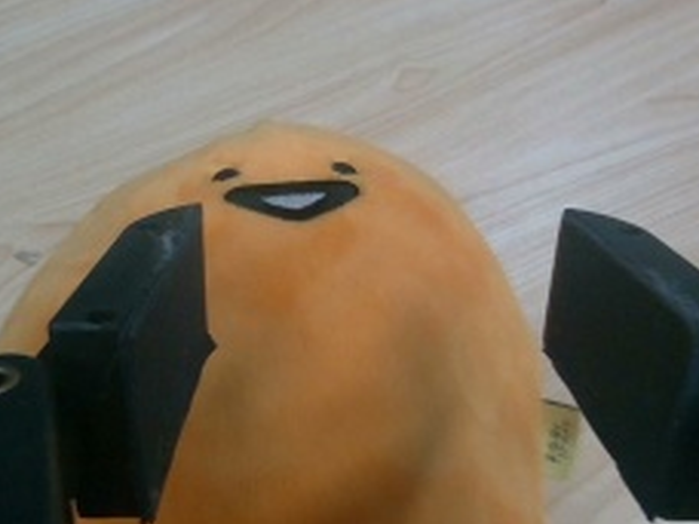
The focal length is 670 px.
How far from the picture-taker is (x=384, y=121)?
0.876 feet

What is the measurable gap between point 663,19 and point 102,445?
30.5 cm

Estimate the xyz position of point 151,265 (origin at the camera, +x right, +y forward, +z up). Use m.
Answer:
(-0.025, 0.084, 0.000)

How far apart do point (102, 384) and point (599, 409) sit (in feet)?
0.218

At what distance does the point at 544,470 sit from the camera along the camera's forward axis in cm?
19.2

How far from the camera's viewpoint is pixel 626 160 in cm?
25.8

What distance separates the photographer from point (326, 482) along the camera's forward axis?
0.489 ft

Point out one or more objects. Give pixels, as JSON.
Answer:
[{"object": "orange plush toy", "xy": [329, 375]}]

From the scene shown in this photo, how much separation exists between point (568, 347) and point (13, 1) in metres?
0.308

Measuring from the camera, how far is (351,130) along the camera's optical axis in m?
0.264

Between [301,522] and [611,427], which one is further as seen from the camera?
[301,522]

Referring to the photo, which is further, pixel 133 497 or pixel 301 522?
pixel 301 522

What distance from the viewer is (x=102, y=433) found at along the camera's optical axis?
0.071 metres

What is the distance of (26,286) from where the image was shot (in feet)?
0.748

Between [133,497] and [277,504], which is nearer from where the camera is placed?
[133,497]

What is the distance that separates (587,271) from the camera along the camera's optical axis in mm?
98

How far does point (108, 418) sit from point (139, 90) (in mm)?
232

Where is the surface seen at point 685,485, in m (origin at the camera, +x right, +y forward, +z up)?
(0.039, 0.080, -0.026)
